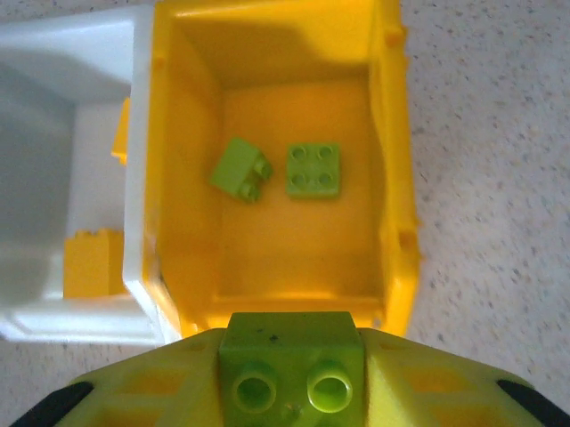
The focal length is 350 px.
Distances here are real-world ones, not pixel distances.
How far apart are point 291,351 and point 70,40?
21.0cm

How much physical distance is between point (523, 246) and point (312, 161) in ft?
0.44

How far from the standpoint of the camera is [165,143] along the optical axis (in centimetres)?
16.7

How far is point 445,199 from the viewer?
215 mm

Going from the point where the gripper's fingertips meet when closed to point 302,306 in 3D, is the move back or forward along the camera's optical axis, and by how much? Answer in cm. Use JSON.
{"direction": "forward", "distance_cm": 9.2}

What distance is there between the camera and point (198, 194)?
0.20 metres

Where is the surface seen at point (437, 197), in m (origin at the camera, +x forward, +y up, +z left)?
(0.216, 0.012, -0.094)

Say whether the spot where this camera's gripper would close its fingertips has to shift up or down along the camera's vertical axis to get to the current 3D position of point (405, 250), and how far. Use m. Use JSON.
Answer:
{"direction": "up", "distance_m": 0.021}

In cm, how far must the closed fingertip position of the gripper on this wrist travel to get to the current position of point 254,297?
12.6

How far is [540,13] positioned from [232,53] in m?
0.20

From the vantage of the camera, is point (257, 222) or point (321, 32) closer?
point (321, 32)

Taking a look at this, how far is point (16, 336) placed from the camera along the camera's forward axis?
216 mm

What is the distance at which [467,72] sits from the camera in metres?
0.22

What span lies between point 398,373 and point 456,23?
24.3 centimetres

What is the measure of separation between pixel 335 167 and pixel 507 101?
11.8cm

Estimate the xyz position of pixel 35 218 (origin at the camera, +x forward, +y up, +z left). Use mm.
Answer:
(230, -1, 167)

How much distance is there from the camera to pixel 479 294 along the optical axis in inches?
8.08

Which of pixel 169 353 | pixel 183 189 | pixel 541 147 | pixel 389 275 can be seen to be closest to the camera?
pixel 169 353

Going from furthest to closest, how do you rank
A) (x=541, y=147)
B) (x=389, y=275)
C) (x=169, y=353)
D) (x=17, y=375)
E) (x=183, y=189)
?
(x=17, y=375)
(x=541, y=147)
(x=183, y=189)
(x=389, y=275)
(x=169, y=353)

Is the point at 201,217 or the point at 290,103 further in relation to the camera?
the point at 290,103

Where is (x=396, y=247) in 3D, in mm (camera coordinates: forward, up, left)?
(144, -13, -46)

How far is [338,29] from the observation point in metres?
0.18

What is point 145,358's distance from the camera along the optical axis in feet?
0.24

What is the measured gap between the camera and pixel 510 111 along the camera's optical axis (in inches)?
8.45

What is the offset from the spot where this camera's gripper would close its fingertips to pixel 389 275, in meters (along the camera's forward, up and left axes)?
(0.058, 0.009, -0.043)

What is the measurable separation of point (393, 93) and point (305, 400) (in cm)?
12.7

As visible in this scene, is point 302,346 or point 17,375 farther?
point 17,375
